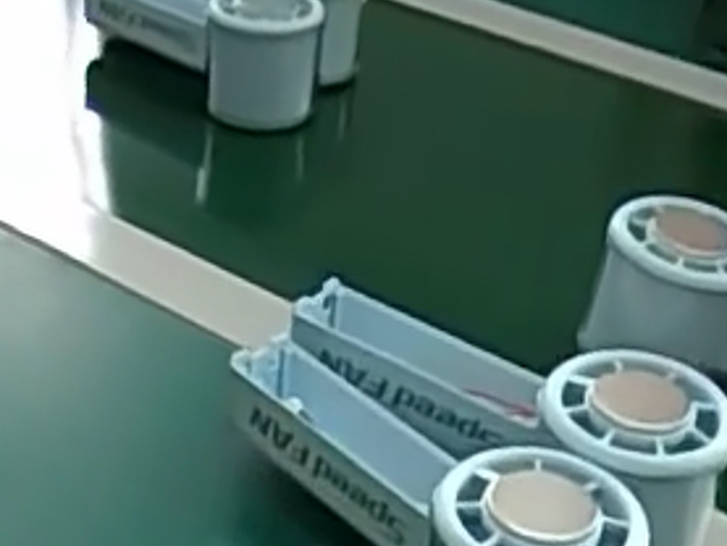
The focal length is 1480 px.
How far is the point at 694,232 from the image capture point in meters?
0.573

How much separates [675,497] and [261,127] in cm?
35.3

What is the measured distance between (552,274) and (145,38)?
0.364m

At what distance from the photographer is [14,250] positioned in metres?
0.619

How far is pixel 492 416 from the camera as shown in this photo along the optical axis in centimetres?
48.2

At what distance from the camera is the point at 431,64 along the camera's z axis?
927mm

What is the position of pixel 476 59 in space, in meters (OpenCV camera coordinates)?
(0.067, -0.128, 0.894)

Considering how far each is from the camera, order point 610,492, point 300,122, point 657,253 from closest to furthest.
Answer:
point 610,492
point 657,253
point 300,122

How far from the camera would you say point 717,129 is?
82.0 cm

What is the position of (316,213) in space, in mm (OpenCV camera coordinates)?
(-24, -30, 761)

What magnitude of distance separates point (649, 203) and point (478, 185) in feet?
1.383

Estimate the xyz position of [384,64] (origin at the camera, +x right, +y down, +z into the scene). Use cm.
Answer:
(1.3, -13.4, 95.5)

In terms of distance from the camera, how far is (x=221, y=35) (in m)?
0.715

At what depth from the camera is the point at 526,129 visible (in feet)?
3.040

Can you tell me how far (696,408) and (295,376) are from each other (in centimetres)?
12.9

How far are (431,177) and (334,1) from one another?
274 mm

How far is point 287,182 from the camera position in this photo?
753 millimetres

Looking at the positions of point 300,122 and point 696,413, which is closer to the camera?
point 696,413

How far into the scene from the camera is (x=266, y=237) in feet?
2.575

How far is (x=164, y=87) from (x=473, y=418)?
1.155 feet

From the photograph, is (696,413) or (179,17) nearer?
(696,413)

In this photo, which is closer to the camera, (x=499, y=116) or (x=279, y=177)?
(x=279, y=177)

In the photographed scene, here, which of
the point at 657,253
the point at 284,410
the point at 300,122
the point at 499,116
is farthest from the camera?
the point at 499,116
